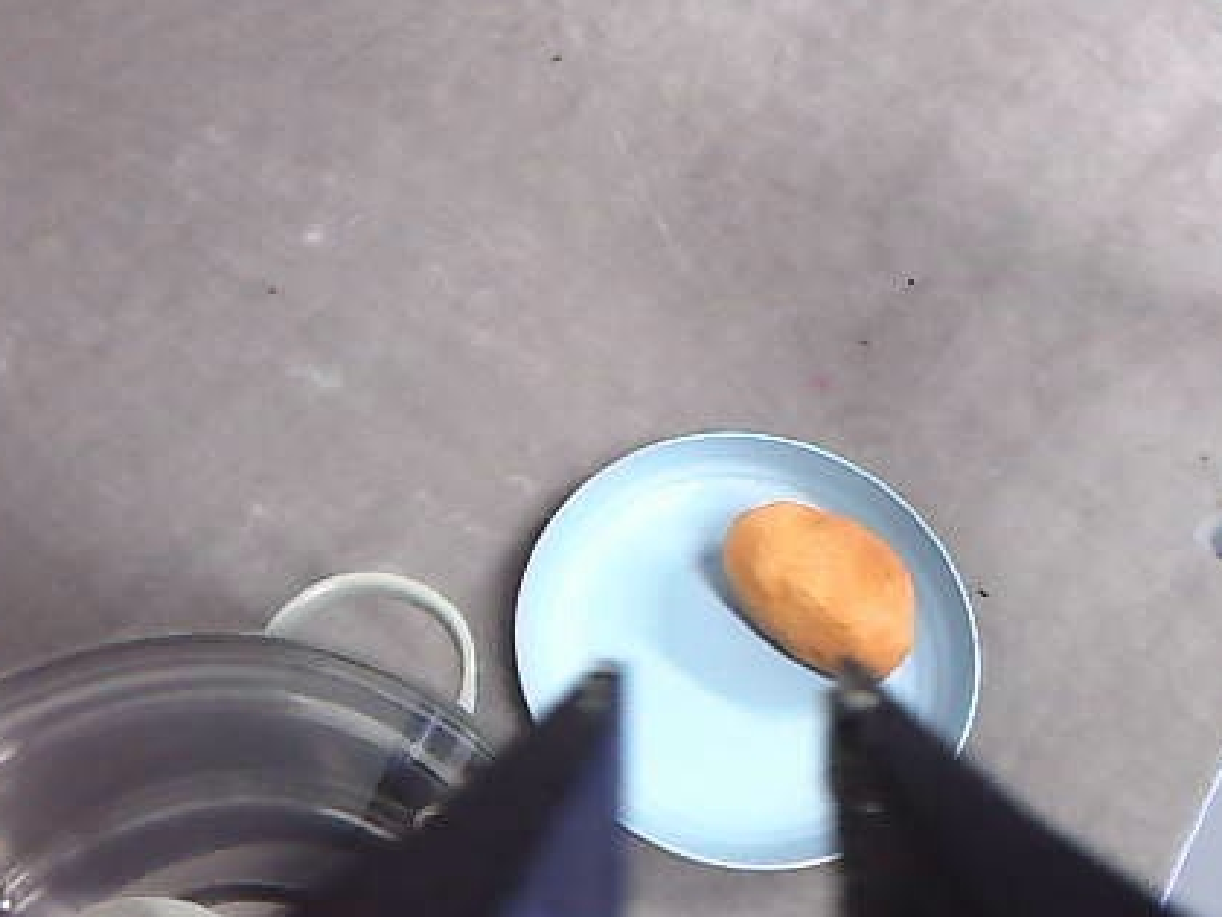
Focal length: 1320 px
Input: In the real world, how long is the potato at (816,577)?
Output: 88 millimeters
